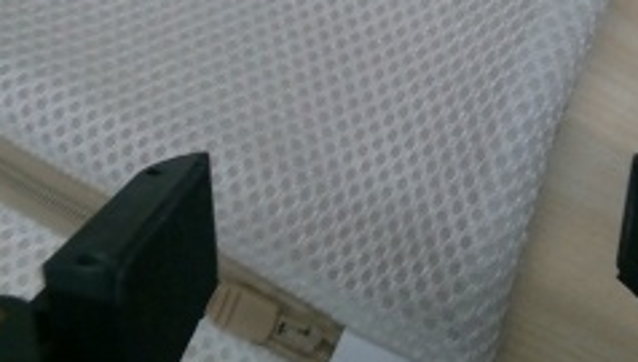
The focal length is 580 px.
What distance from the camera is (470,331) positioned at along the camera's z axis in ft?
0.452

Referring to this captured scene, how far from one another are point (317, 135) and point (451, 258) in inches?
1.81

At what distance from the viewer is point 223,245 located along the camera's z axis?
15.0cm

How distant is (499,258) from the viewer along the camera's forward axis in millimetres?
139

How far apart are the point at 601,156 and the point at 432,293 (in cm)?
5.6

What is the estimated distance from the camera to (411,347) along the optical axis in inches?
5.52

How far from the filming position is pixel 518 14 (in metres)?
0.152

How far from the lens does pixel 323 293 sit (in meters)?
0.146

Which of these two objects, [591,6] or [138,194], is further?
[591,6]

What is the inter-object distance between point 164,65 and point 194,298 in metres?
0.092

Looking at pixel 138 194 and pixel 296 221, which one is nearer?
pixel 138 194

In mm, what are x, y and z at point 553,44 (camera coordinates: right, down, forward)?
(62, -36, 147)

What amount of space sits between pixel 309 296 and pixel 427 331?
0.098ft

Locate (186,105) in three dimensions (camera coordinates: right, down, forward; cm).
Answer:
(-3.5, -2.0, 15.9)

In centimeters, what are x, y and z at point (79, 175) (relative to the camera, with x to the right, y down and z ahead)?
(-6.2, -0.2, 15.7)

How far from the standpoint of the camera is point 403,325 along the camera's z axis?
0.141 metres

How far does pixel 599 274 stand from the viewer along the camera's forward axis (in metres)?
0.138

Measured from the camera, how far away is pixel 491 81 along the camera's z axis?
0.489ft

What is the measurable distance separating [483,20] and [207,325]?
107 mm

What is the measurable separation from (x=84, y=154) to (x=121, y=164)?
0.039 ft

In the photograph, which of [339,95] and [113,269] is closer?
[113,269]
